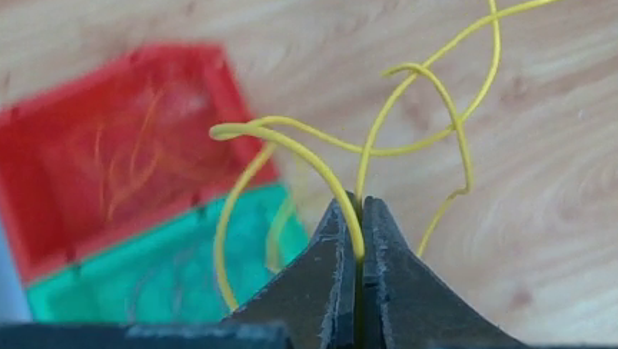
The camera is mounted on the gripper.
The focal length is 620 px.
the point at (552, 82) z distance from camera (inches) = 19.9
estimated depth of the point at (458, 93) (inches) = 20.0
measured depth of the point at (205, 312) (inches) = 19.4
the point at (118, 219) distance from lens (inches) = 19.8
